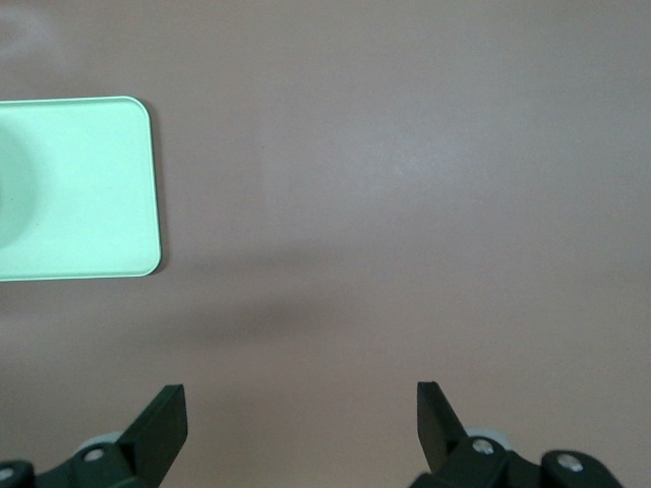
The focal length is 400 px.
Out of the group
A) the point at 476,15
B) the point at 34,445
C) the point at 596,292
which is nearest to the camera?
the point at 476,15

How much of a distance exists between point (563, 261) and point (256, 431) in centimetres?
54.2

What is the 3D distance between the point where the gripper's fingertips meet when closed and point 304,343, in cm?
45.5

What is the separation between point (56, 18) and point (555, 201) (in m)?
0.776

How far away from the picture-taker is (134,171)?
1.914 feet

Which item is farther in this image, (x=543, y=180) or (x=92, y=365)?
(x=92, y=365)

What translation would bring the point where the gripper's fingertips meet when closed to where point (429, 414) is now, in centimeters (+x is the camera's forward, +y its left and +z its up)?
(-3.5, -4.4, 0.4)

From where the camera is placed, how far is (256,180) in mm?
584

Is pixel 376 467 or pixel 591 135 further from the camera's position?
pixel 376 467

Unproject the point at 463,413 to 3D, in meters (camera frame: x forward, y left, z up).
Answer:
(0.615, -0.213, -0.264)

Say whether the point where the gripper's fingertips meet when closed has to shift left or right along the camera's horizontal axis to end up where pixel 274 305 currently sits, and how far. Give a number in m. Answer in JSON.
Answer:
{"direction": "left", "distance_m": 0.072}

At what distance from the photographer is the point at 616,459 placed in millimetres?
618

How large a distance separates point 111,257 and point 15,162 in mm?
199

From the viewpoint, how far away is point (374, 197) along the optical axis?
583 millimetres

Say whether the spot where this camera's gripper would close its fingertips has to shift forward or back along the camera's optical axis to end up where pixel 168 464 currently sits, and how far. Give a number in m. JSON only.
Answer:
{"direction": "back", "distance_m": 0.034}

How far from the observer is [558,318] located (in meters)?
0.596

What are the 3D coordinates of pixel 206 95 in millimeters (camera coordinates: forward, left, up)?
(572, 177, 220)

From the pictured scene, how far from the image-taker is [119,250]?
596mm

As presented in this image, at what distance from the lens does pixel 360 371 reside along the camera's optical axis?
2.006 ft

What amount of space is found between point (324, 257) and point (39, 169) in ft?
1.473

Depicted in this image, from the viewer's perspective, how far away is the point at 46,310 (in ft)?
2.009

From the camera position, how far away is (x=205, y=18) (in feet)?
1.839

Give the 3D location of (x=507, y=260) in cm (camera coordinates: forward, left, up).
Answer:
(58.8, -26.9, -2.3)

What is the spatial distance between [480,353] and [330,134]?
40.3cm

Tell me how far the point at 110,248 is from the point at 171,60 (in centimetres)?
29.4

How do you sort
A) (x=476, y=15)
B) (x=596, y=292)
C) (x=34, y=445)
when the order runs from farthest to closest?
(x=34, y=445) → (x=596, y=292) → (x=476, y=15)
